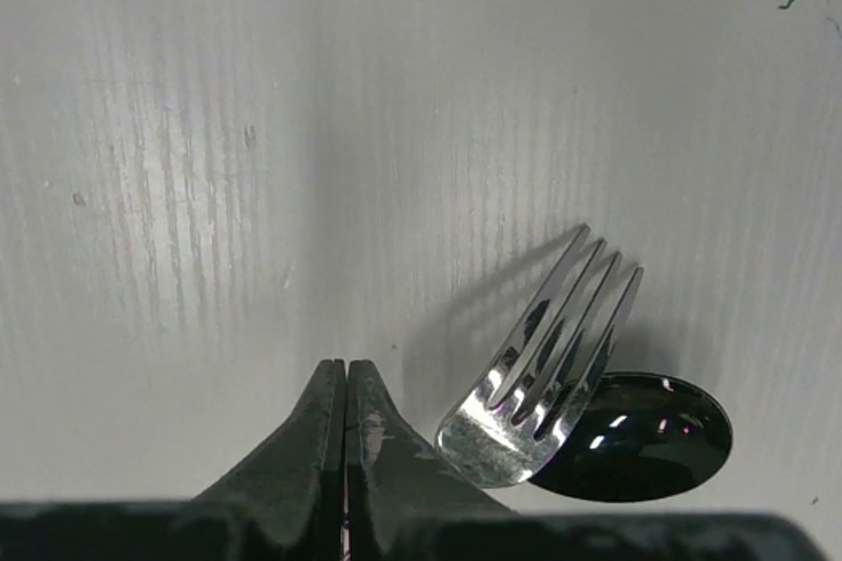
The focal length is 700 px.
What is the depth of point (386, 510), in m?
0.07
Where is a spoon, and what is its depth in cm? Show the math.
Position in the image: (649, 439)
Edge pixels: (568, 437), (731, 437)
Apparent span = 731 - 568 = 163 px
Physical span ≈ 4.0 cm
Depth = focal length · physical span / apparent span = 700 · 4.0 / 163 = 17.2 cm
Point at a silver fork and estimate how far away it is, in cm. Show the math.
Position in the image: (503, 429)
Edge pixels: (506, 337), (589, 396)
Apparent span = √((589 - 506)² + (396 - 337)²) = 102 px
Physical span ≈ 2.4 cm
Depth = focal length · physical span / apparent span = 700 · 2.4 / 102 = 16.5 cm
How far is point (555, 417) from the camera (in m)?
0.17
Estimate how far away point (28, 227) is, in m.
0.16
